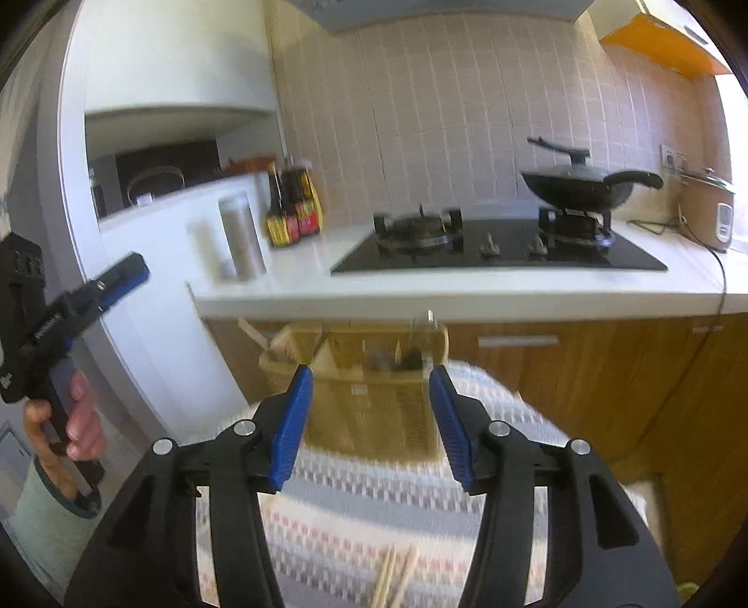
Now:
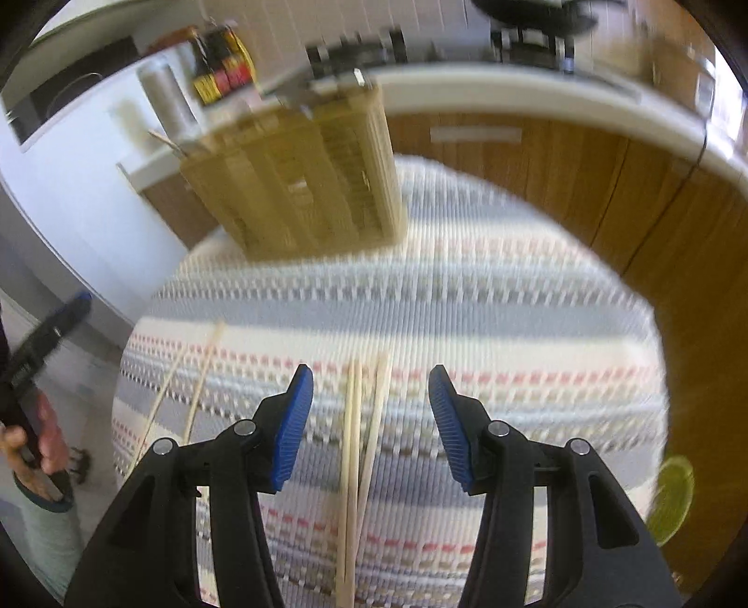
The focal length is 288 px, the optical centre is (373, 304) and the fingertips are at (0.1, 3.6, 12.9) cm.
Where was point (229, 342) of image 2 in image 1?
[283, 509]
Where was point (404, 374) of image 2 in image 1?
[428, 563]
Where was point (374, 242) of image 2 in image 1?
[419, 457]
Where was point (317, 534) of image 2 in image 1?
out of view
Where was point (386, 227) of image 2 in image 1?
[431, 449]
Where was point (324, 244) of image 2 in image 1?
[377, 452]
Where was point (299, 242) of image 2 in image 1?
[356, 443]
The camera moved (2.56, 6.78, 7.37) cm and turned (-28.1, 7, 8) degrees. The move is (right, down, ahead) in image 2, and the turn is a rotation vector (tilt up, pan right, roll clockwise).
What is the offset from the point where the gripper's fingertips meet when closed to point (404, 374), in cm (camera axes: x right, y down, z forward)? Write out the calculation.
In image 1: (428, 563)
Lens distortion: too large to triangulate
Depth by eye ≈ 20.8 cm
Right of the camera ≈ 2.3 cm
Down from the camera ≈ 5.2 cm
From the fingertips = (right, down, depth) - fingertips = (2.3, 5.2, 20.8) - (0.1, 3.6, 12.9) = (2.2, 1.6, 7.9) cm
If I closed now, would that point be between the fingertips? no
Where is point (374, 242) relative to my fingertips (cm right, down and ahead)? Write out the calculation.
In image 1: (419, 457)
Lens distortion: too large to triangulate
Depth by eye ≈ 26.7 cm
Right of the camera = (x - centre x) · depth / focal length = (374 - 373) · 26.7 / 288 = 0.1 cm
Down from the camera = (y - centre y) · depth / focal length = (242 - 304) · 26.7 / 288 = -5.7 cm
From the fingertips = (right, down, depth) - fingertips = (0.1, -5.7, 26.7) - (0.1, 3.6, 12.9) = (0.0, -9.3, 13.8) cm
If I closed now, would that point be between the fingertips? no
